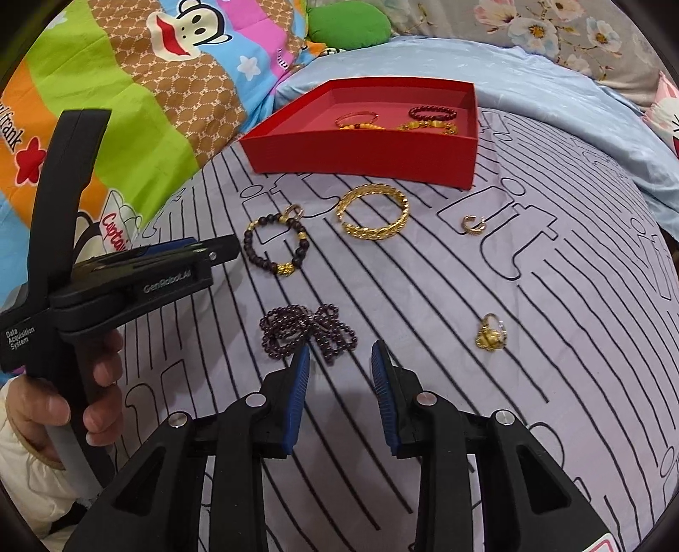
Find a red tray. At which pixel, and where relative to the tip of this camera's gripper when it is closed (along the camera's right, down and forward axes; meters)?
[365,159], offset (0.021, -0.150, 0.088)

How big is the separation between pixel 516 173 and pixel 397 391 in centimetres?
25.1

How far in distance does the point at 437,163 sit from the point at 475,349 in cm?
14.9

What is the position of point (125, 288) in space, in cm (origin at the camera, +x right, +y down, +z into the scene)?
(-9.0, 0.1, 8.4)

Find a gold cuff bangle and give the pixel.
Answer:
(373, 215)

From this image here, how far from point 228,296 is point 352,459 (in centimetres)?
14.4

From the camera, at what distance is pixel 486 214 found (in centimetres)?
18.2

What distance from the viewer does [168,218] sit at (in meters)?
0.279

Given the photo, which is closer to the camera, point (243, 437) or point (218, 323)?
point (243, 437)

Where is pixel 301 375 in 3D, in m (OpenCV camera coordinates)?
(-0.015, 0.036, 0.100)

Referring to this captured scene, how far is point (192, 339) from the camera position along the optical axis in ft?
0.570

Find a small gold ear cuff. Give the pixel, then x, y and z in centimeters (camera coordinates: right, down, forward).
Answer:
[469, 223], at (9.9, -4.8, 18.1)

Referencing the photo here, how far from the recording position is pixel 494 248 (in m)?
0.164

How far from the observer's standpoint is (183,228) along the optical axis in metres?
0.258

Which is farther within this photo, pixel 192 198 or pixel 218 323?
pixel 192 198

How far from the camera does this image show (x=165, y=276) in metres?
0.102

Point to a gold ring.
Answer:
[490, 333]

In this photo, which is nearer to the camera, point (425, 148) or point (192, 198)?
point (425, 148)

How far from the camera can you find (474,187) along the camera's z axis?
202 millimetres

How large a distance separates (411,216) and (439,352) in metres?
0.108

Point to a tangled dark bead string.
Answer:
(307,330)

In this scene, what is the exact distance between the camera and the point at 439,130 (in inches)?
10.66
